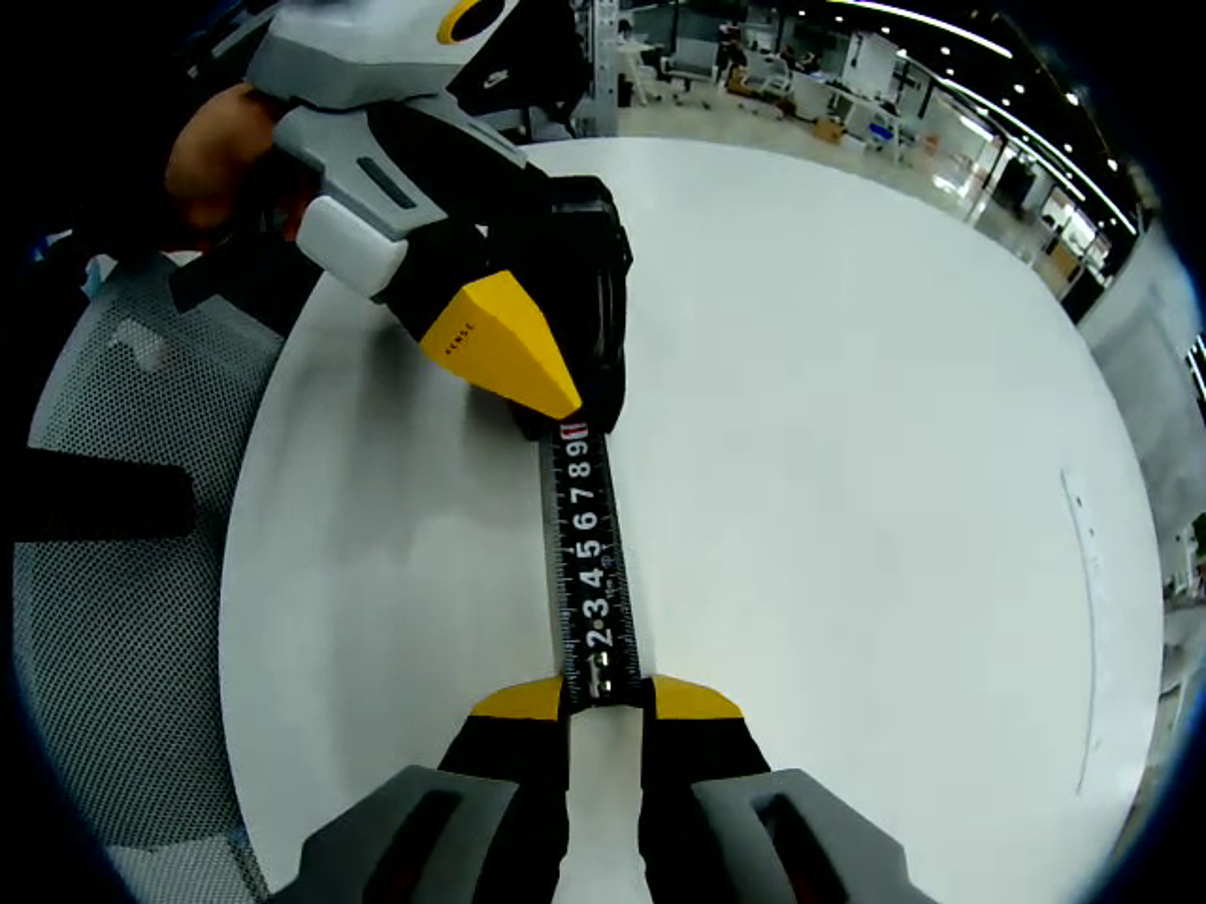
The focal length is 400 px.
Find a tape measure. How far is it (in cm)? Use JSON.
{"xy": [588, 579], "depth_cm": 12.0}
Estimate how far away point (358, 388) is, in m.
0.169
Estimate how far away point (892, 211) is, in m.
0.258
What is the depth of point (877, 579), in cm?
13.5
